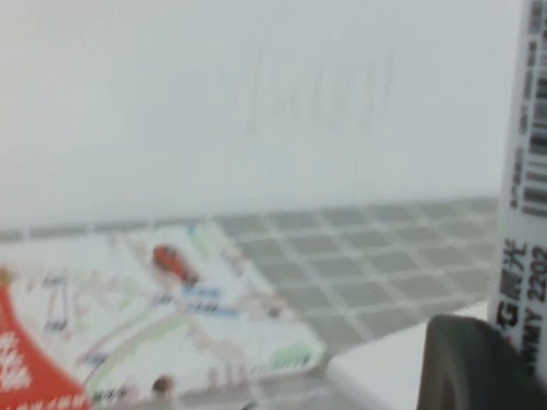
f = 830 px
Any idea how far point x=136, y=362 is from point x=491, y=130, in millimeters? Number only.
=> 447
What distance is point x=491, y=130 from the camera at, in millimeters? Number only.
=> 771
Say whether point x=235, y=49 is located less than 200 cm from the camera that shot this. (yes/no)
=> yes
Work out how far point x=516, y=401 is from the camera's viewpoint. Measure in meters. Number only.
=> 0.089
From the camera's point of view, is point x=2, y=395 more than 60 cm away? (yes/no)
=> no
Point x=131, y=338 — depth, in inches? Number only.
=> 18.7
